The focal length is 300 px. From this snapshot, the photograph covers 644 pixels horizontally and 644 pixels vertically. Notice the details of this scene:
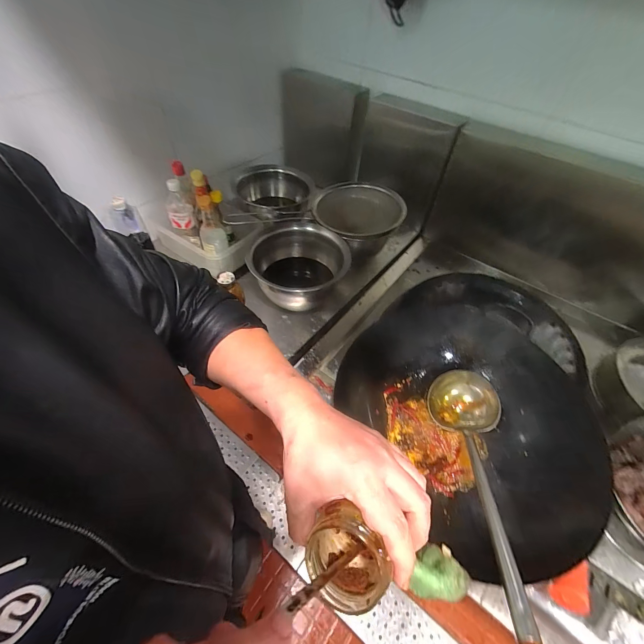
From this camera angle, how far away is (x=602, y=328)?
3.014 ft

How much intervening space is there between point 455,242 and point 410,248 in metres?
0.246

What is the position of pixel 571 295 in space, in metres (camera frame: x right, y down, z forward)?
(0.900, -0.096, 1.093)

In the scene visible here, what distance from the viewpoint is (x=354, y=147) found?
4.468ft

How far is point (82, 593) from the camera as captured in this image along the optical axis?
193 millimetres

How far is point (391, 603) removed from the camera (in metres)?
1.094

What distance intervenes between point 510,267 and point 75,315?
1343mm

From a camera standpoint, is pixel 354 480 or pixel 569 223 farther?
pixel 569 223

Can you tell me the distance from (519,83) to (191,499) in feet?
5.704

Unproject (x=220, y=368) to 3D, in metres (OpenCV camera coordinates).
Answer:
(-0.104, 0.048, 0.311)

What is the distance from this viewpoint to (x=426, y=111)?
3.572ft

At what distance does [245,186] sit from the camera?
1.088m

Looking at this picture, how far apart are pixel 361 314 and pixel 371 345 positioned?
30.1cm

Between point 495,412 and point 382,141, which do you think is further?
point 382,141

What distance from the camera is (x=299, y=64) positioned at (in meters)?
1.217

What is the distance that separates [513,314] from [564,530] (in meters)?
0.569

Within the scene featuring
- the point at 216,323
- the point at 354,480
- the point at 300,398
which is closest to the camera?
the point at 354,480

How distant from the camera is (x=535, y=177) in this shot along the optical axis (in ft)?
3.291

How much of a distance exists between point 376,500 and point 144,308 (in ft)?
0.793

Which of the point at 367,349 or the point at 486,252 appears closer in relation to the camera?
the point at 367,349

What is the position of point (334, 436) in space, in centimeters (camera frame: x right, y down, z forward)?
(1.0, 9.3, 24.7)

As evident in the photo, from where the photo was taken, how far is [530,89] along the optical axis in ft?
3.973

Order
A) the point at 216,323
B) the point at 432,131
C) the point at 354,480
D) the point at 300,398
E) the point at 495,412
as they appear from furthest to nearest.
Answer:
the point at 432,131
the point at 495,412
the point at 216,323
the point at 300,398
the point at 354,480
